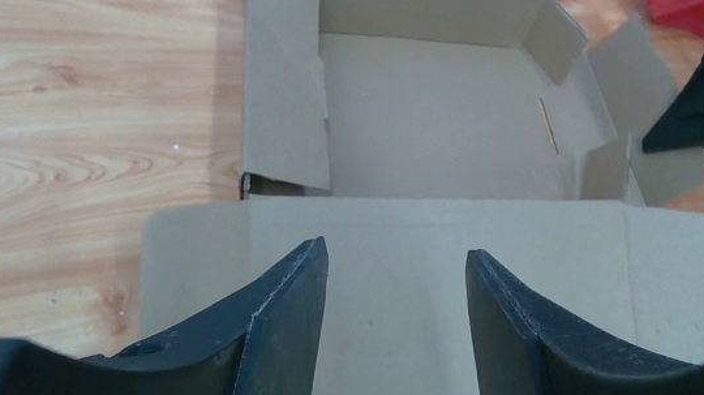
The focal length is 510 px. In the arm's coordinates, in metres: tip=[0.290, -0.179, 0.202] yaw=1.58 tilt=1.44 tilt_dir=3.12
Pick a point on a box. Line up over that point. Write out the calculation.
Box: pixel (447, 119)
Spot straight below the gripper: (319, 384)
Error right in the image ≈ 0.083 m
Error up in the image ≈ 0.218 m
Image right, in the arm's axes = (cos(yaw), sin(yaw)) = (cos(1.58), sin(1.58)) = (-0.009, 1.000)
Image up, in the arm's axes = (-sin(yaw), cos(yaw)) = (-1.000, -0.009)
Move = error right × image right + error up × image up = 0.083 × (-0.009, 1.000) + 0.218 × (-1.000, -0.009) = (-0.219, 0.081) m
Goal = tip + move = (0.290, -0.179) + (-0.219, 0.081) = (0.071, -0.098) m
Distance to move = √((-0.219)² + 0.081²) = 0.233 m
Lined up before the move (within 0.02 m)? 0.233 ≥ 0.02, so no
